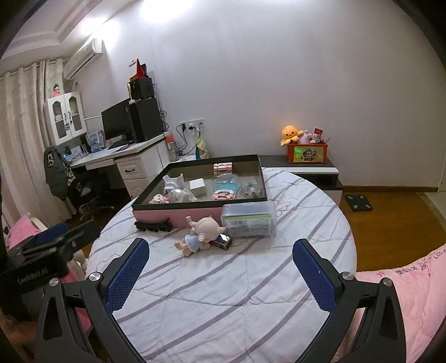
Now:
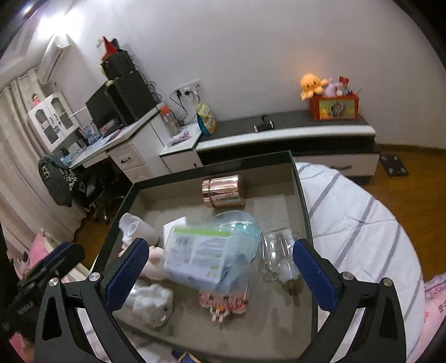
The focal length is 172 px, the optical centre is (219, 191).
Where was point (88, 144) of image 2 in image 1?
[90, 151]
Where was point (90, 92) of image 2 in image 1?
[108, 104]
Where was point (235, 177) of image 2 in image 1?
[231, 163]
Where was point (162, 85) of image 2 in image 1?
[171, 116]
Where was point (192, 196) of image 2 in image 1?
[204, 176]
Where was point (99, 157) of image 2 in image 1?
[104, 163]
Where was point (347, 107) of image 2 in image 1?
[317, 153]
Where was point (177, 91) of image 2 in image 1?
[183, 125]
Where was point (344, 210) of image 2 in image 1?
[284, 181]
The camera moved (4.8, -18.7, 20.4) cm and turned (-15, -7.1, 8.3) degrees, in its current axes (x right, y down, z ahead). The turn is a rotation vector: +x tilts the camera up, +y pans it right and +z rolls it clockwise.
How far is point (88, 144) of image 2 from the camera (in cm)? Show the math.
Same point in image 1: (90, 151)
Lens distortion: too large to triangulate
Estimated depth ~ 177.8 cm
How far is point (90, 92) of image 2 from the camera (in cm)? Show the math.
Same point in image 1: (108, 104)
Lens distortion: too large to triangulate
Estimated depth ~ 125.9 cm
